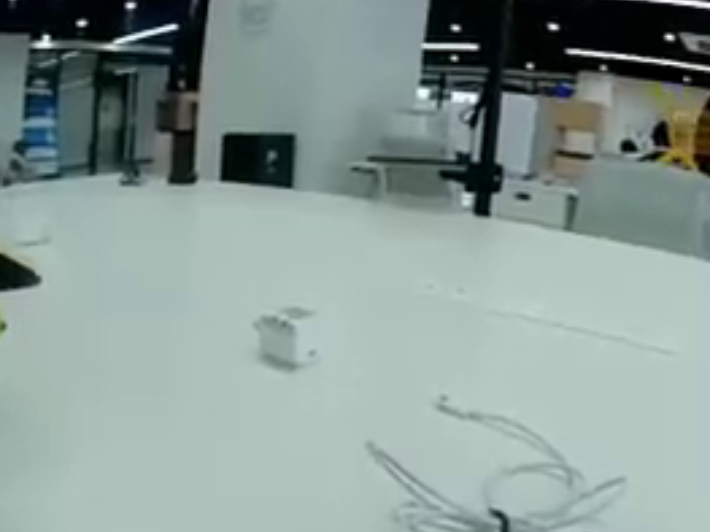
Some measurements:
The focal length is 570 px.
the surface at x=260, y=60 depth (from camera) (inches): 121.6
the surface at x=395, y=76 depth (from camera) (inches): 133.2
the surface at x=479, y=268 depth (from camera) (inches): 28.9
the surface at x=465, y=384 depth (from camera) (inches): 15.2
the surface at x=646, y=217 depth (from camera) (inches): 55.5
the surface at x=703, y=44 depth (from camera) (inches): 176.4
